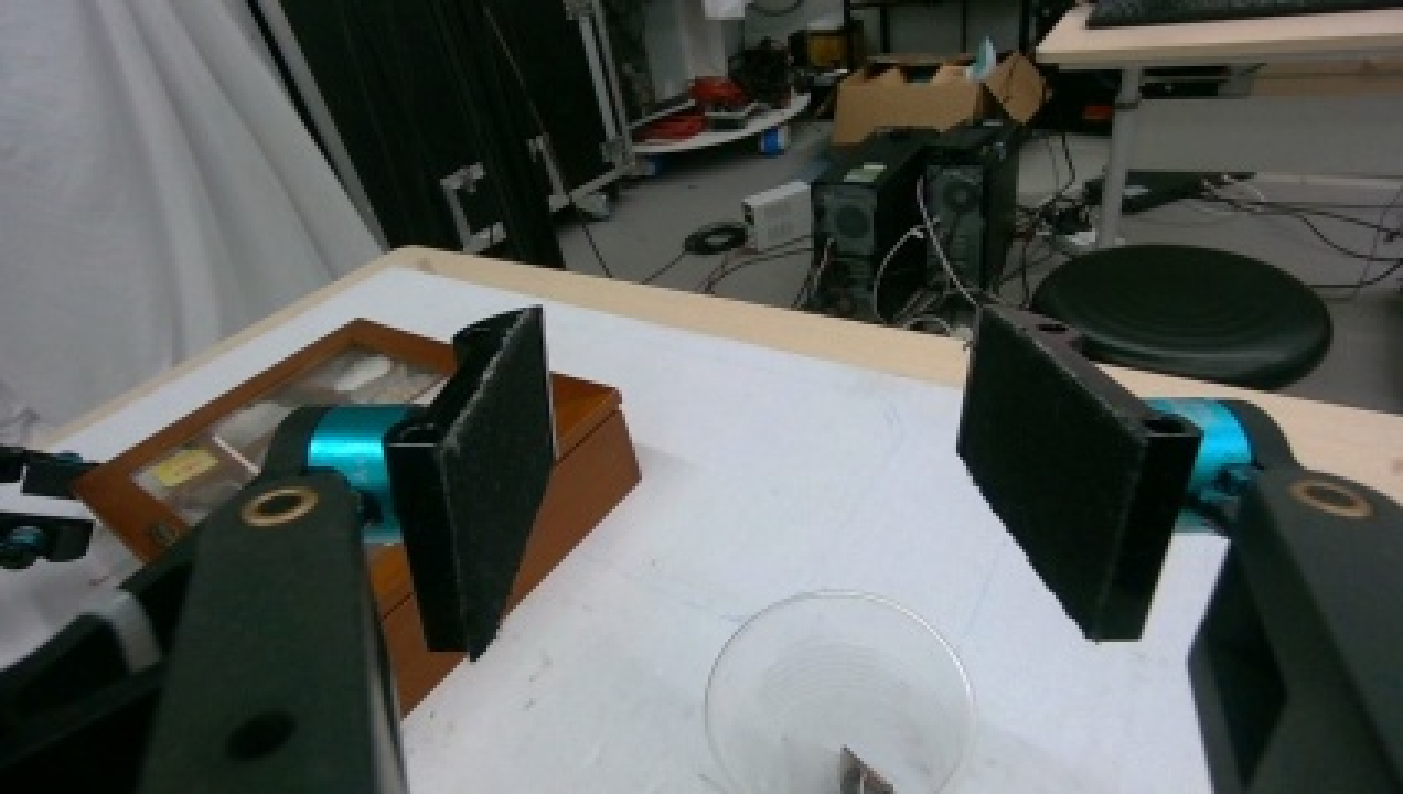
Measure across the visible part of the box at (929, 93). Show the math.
Actual span ≈ 69.7 cm
Edge pixels: (837, 104), (1044, 80)
Span in the image = sqrt((1044 - 837)^2 + (104 - 80)^2) = 208 px
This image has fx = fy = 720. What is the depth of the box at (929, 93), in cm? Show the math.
Depth = focal length * actual span / span in the image = 720 * 69.7 / 208 = 241.3 cm
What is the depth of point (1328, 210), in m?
1.834
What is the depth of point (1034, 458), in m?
0.091
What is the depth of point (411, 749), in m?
0.301
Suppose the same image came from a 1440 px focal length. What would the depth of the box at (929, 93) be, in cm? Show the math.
Depth = focal length * actual span / span in the image = 1440 * 69.7 / 208 = 482.5 cm
